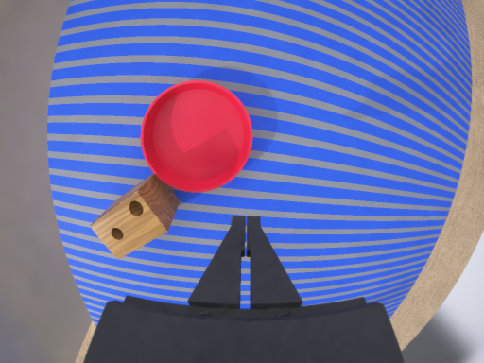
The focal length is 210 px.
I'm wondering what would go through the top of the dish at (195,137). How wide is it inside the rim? 11.8 centimetres
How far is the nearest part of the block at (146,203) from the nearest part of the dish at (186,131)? 0.5 centimetres
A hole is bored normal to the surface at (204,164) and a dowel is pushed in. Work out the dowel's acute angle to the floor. 90 deg
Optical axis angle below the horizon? 71 deg
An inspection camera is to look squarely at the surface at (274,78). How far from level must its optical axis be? 90 deg
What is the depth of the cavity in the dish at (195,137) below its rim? 2.6 centimetres
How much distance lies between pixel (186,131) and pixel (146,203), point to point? 10.1 centimetres
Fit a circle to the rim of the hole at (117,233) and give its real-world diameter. 1.5 centimetres
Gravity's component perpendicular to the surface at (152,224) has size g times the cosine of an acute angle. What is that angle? 0 deg
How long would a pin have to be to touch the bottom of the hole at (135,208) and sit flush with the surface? 1.8 centimetres
